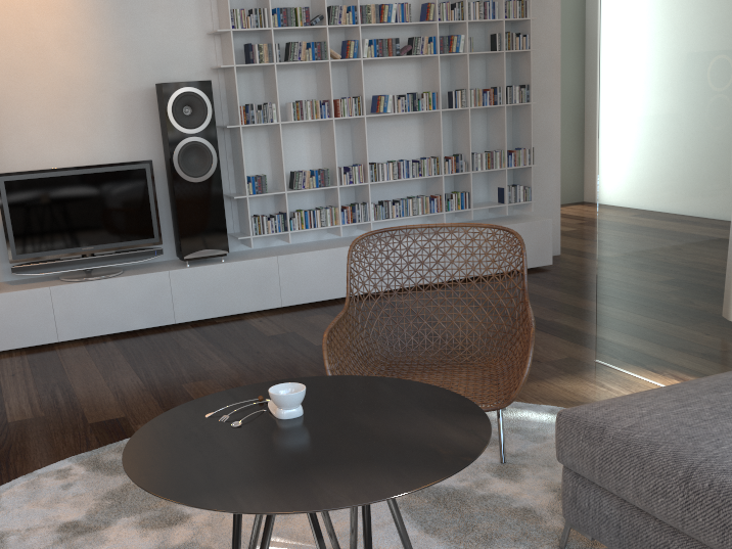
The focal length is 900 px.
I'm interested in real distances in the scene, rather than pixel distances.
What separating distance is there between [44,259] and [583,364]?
115 inches

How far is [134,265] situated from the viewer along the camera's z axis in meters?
5.32

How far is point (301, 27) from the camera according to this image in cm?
531

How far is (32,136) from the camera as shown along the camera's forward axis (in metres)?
5.01

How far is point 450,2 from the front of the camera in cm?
588

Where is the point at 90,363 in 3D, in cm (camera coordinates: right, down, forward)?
(-138, 45, 450)

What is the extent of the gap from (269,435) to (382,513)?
716 millimetres

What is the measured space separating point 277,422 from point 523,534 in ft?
2.68

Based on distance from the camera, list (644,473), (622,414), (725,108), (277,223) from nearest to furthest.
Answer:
(644,473) < (622,414) < (725,108) < (277,223)

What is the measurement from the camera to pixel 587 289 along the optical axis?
17.8ft

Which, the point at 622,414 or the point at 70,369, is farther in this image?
the point at 70,369

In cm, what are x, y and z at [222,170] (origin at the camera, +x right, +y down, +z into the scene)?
(-86, -62, 547)

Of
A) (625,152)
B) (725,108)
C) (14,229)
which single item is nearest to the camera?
(725,108)

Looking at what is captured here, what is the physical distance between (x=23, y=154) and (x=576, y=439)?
381 centimetres

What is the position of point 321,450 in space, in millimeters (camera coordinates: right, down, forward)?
(-98, 386, 1957)

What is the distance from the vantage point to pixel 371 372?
11.0ft

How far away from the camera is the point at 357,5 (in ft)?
17.8

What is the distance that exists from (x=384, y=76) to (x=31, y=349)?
2703 mm

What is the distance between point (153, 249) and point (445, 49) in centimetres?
216

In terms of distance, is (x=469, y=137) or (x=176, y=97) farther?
(x=469, y=137)

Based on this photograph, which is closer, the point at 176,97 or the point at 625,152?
the point at 625,152

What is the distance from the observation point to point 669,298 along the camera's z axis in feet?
11.7

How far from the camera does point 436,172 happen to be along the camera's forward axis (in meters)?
5.83
